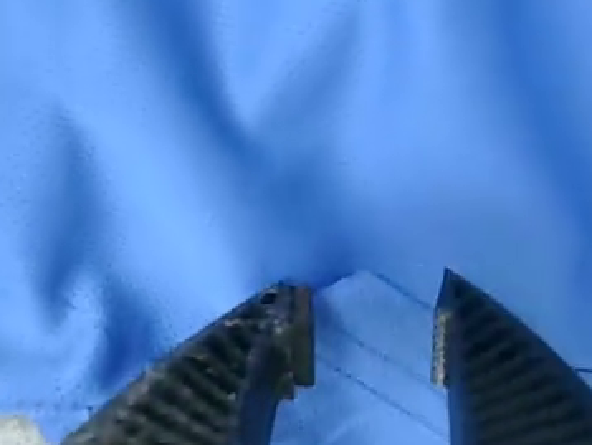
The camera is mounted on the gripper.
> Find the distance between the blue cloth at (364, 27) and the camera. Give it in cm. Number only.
12.1
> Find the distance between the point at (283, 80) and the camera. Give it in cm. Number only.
12.5
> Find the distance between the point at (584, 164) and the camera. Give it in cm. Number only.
12.5
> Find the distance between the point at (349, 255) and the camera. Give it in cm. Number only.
13.2
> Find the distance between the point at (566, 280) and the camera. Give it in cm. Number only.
13.0
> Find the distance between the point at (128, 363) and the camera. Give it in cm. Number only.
13.7
